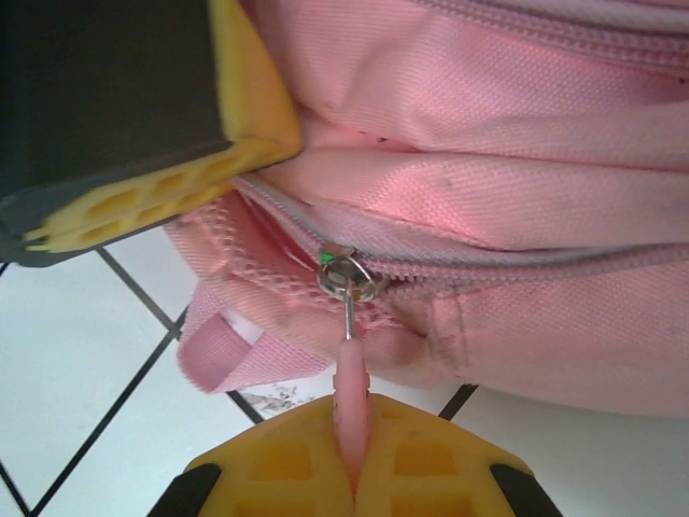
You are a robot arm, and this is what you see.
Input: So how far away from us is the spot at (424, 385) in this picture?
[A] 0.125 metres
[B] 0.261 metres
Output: [A] 0.125 metres
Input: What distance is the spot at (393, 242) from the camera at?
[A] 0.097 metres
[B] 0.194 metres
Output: [A] 0.097 metres
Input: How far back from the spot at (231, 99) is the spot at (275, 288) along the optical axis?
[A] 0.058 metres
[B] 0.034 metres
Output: [B] 0.034 metres
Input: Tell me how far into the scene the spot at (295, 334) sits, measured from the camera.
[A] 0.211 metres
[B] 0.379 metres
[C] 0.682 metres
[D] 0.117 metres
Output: [D] 0.117 metres
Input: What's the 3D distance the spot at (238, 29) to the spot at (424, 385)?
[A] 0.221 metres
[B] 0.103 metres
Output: [B] 0.103 metres
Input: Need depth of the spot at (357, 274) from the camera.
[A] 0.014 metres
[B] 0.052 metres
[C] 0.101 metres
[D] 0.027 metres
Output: [C] 0.101 metres
